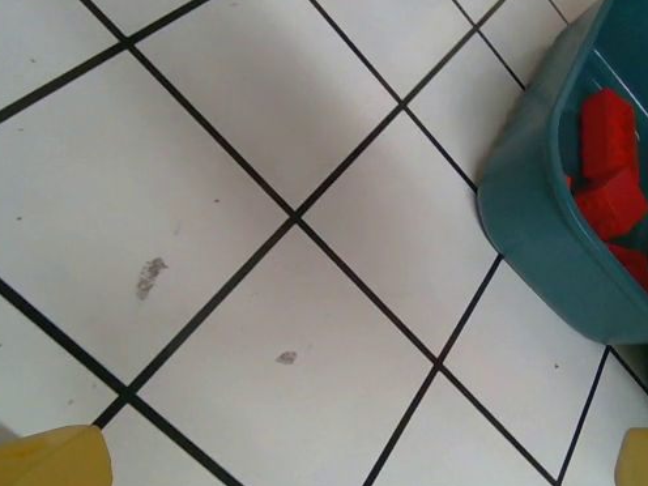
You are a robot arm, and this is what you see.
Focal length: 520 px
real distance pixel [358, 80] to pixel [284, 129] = 59 millimetres
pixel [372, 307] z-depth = 240 millimetres
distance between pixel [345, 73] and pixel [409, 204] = 76 millimetres
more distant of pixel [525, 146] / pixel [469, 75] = pixel [469, 75]
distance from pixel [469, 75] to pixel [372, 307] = 172 millimetres
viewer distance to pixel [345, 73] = 273 millimetres
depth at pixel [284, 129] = 245 millimetres
